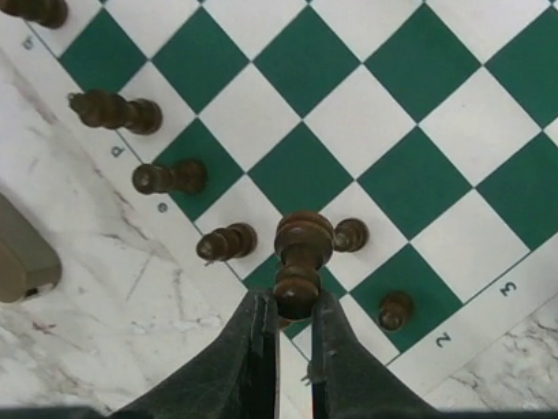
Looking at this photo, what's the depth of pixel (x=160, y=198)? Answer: 29.9 cm.
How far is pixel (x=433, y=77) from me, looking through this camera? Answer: 25.5 cm.
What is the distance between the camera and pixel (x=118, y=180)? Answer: 30.6 cm.
